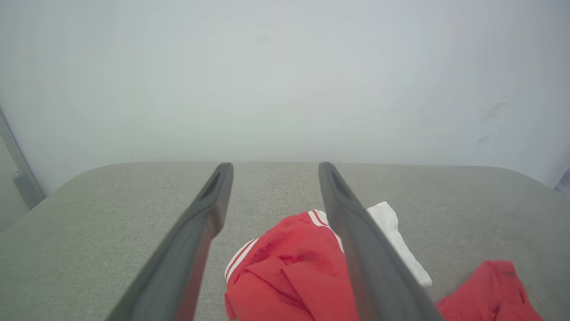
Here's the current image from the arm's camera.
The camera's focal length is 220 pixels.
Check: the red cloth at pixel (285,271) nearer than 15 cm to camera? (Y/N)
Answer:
N.
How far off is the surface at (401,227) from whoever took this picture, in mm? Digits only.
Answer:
328
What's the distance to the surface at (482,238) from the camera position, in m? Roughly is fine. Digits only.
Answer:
0.31
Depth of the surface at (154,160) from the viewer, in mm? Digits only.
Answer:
643
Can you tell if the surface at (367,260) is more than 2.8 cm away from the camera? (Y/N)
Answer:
Y.
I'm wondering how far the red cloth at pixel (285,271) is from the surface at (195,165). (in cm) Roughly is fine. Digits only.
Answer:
35
